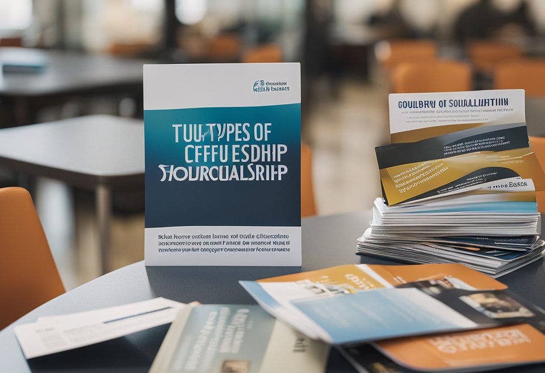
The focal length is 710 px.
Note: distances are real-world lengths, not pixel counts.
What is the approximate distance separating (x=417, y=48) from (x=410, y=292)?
675cm

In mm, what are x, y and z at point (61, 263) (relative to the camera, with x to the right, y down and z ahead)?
(-1088, 398, 3695)

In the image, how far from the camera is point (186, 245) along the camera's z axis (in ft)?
4.26

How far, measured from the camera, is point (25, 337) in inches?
39.1

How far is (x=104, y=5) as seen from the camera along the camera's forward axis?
13180mm

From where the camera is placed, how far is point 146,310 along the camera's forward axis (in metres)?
1.06

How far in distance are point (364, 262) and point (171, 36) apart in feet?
22.4

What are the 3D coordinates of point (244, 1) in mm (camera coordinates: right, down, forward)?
(-519, -3410, 13186)

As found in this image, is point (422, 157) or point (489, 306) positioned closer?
point (489, 306)

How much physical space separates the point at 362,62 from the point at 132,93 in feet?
30.5

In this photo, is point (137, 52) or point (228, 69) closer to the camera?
point (228, 69)

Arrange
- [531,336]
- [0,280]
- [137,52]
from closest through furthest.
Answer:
1. [531,336]
2. [0,280]
3. [137,52]

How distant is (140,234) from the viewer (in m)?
4.14

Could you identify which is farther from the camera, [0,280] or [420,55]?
[420,55]

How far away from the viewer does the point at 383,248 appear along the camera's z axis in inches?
52.9

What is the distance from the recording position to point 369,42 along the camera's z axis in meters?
11.9

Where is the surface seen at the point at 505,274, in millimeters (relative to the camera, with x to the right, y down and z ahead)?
(411, 155, 1246)

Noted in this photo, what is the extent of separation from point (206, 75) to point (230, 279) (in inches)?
14.3

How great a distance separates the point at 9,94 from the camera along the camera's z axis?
3.80m

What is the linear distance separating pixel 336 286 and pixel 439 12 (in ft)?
37.4

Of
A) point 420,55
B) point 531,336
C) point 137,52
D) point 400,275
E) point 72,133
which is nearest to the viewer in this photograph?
point 531,336

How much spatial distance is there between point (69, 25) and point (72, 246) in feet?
33.3

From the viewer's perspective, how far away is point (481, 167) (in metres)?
1.32
